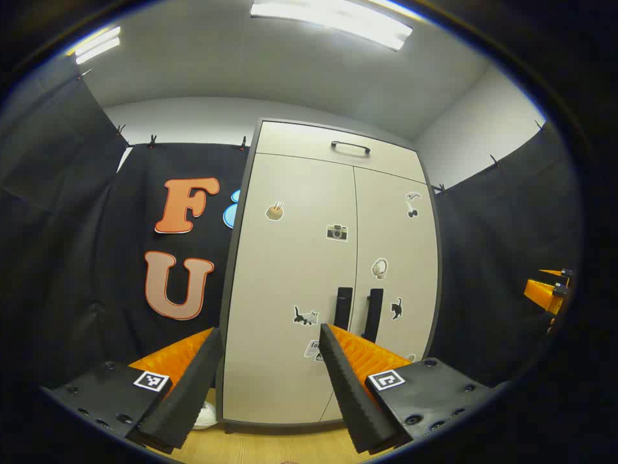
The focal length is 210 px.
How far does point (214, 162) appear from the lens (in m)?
0.926

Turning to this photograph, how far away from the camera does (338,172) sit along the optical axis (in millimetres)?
514

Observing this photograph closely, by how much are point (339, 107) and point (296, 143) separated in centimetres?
208.9

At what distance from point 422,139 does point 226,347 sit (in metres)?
2.846

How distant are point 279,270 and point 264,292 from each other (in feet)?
0.188

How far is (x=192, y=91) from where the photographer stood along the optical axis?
1.731m

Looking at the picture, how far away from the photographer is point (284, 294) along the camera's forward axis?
393 millimetres

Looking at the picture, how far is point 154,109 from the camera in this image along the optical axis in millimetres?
1643

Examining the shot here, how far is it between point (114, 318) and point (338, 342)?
102.6cm

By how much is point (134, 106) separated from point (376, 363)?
3444 mm

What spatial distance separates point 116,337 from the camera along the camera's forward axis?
1.630ft

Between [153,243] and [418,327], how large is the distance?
1029mm

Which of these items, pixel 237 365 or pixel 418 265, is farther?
pixel 418 265

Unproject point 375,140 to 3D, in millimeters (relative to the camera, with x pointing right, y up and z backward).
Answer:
(236, 341, -602)

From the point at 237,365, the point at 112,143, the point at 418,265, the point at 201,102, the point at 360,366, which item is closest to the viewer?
the point at 360,366

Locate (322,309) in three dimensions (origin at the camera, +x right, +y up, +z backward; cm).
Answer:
(3.3, -17.8, -39.7)

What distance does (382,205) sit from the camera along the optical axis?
0.503 m

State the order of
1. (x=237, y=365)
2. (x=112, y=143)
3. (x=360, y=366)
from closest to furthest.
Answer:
(x=360, y=366) < (x=237, y=365) < (x=112, y=143)

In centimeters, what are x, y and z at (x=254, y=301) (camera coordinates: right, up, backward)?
(-10.3, -15.8, -37.6)

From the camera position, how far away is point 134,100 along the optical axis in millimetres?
1521

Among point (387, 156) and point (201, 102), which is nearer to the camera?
point (387, 156)

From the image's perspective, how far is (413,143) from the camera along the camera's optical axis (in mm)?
2251
